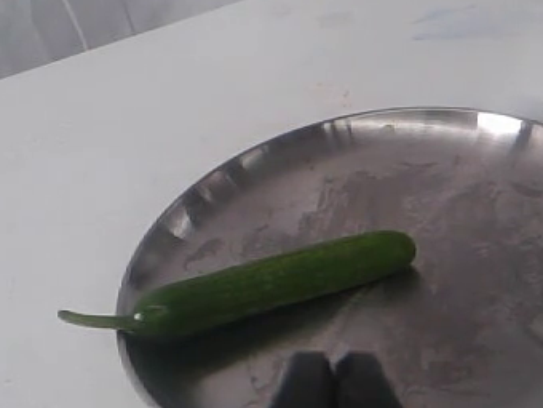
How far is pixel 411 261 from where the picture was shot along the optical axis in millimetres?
375

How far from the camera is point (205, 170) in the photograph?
501 mm

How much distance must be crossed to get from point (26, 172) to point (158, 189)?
0.378 feet

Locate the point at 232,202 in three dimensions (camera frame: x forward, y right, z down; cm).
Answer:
(44.6, -2.2, -0.1)

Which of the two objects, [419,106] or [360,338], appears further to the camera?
[419,106]

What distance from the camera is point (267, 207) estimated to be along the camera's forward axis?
44.2 cm

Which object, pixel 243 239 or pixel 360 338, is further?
pixel 243 239

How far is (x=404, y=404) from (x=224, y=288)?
96 millimetres

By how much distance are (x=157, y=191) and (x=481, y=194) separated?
0.199 metres

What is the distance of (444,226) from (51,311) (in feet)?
0.680

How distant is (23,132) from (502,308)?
1.335 ft

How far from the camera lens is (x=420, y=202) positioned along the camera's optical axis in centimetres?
41.7

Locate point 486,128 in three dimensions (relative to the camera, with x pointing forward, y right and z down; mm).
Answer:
(441, 122, -43)

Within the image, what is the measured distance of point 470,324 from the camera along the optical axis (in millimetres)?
338

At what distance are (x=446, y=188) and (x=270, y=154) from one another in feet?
0.351

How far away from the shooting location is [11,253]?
18.51 inches

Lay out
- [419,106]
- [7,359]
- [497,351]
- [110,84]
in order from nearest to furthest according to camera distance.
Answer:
[497,351] < [7,359] < [419,106] < [110,84]

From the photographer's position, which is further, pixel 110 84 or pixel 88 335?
pixel 110 84

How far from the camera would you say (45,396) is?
365 mm

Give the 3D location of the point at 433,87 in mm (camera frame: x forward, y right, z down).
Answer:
(526, 110, -79)

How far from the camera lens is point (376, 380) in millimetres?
103

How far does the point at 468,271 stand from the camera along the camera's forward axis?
1.198 ft

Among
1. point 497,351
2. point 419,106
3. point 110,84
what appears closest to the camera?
point 497,351
